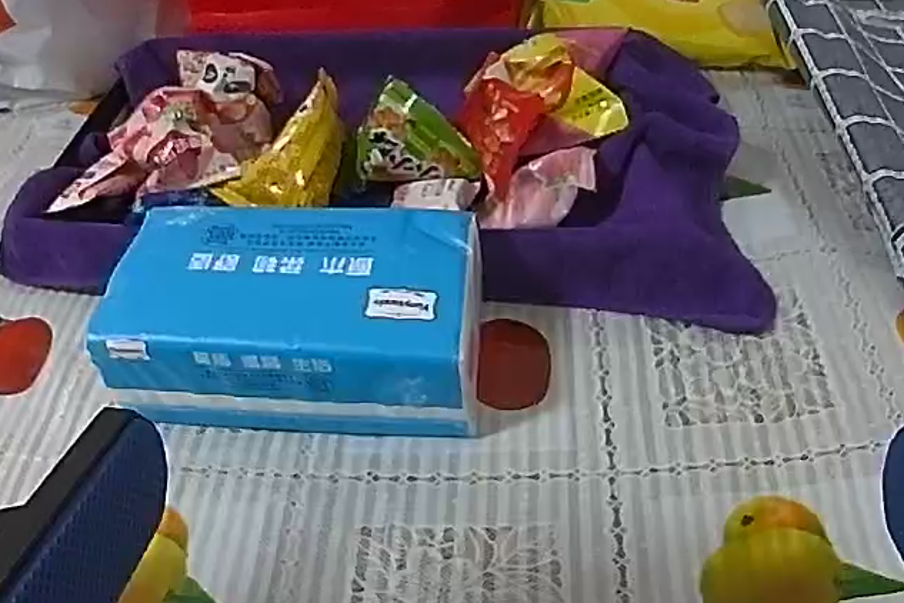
To bring the yellow snack bag at pixel x=703, y=7 to the middle of the view, should the viewport pan right or left?

Right.

With pixel columns counted from the left edge, is the purple cloth at pixel x=639, y=246's column minus the centre column positive or negative?

Positive.

